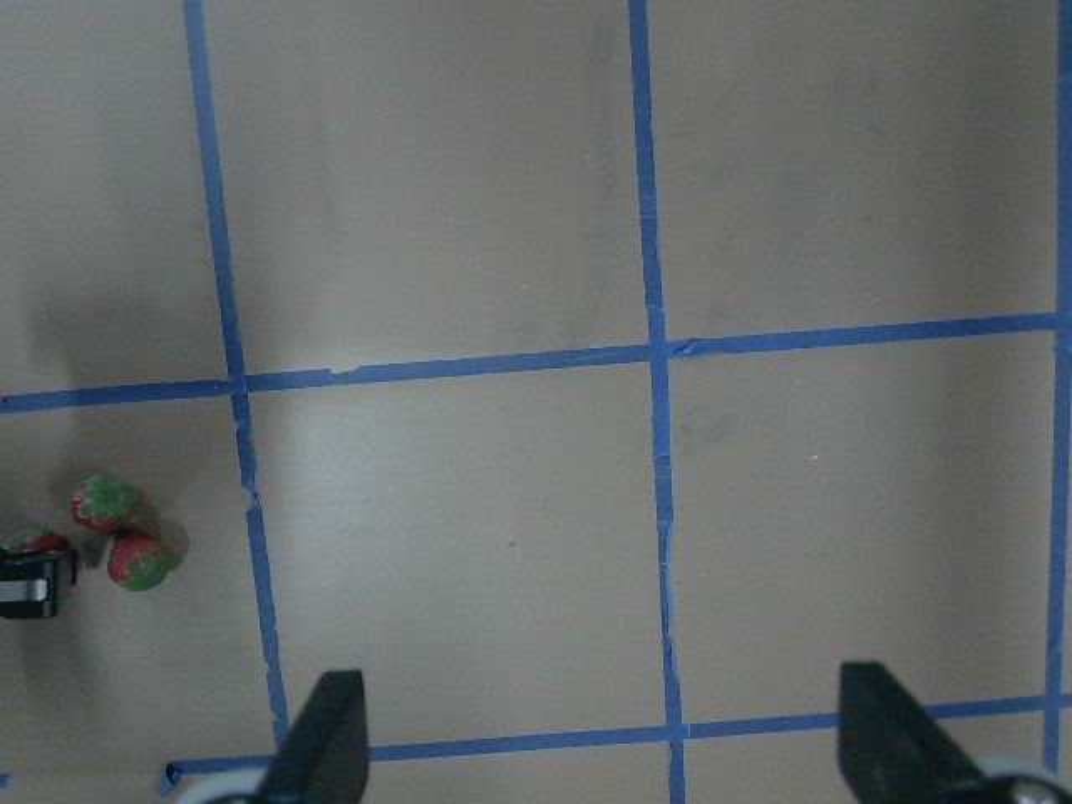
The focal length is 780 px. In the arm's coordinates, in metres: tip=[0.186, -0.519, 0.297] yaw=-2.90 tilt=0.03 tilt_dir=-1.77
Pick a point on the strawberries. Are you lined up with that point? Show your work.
Strawberries: at (108, 501)
Going straight down, the gripper lands at: (558, 461)
Gap right in the picture ≈ -0.255 m
Gap up in the picture ≈ -0.011 m
Picture right, in the arm's axes = (cos(yaw), sin(yaw)) = (cos(-2.90), sin(-2.90)) = (-0.971, -0.239)
Picture up, in the arm's axes = (-sin(yaw), cos(yaw)) = (0.239, -0.971)
Move = gap right × picture right + gap up × picture up = -0.255 × (-0.971, -0.239) + (-0.011) × (0.239, -0.971) = (0.245, 0.072) m
New position = tip + move = (0.186, -0.519) + (0.245, 0.072) = (0.431, -0.447) m
Length of the move = √(0.245² + 0.072²) = 0.255 m
Lined up (within 0.02 m)? 0.255 ≥ 0.02, so no
